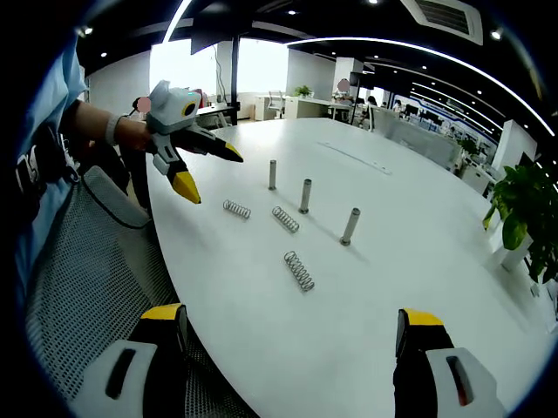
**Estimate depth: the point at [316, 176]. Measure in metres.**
0.414 metres

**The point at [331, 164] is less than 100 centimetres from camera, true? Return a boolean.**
true

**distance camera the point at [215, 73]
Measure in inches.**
114.7 inches

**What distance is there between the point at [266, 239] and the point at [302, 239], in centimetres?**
5.0 centimetres

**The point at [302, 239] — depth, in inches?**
10.3 inches

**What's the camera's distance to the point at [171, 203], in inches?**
12.0 inches

